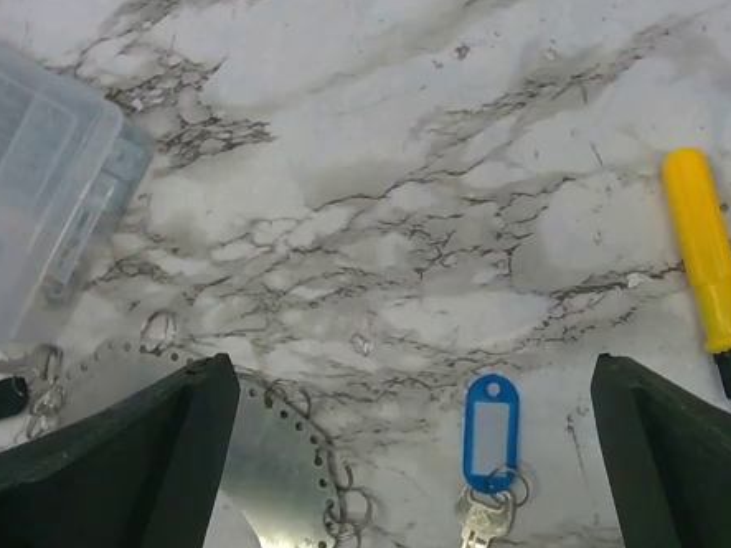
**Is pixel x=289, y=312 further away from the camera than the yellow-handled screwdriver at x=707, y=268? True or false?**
True

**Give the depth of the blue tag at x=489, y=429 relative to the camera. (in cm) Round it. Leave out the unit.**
27

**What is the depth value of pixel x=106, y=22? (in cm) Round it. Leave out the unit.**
39

